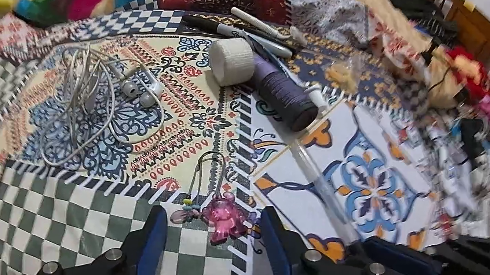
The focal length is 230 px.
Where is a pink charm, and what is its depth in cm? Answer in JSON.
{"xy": [223, 214], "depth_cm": 12.8}
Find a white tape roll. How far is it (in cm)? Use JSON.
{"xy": [231, 55], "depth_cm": 15.3}
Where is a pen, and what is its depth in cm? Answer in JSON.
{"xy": [208, 26], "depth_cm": 22.2}
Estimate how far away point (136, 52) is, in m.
0.201
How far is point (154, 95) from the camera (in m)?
0.159
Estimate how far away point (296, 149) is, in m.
0.155
